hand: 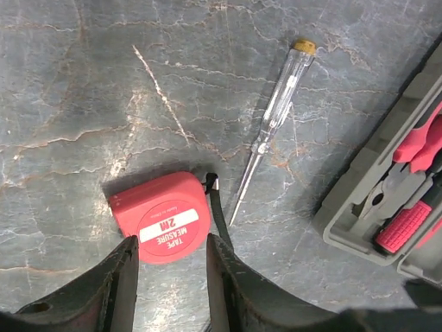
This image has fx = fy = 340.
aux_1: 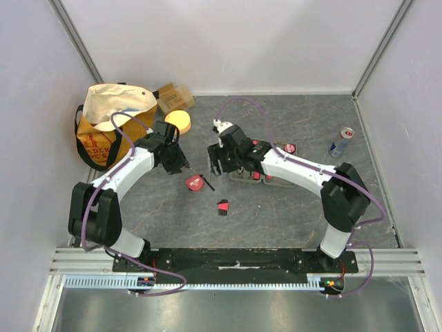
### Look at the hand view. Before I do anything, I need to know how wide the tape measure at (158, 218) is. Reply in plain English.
Something like 5.7 cm.

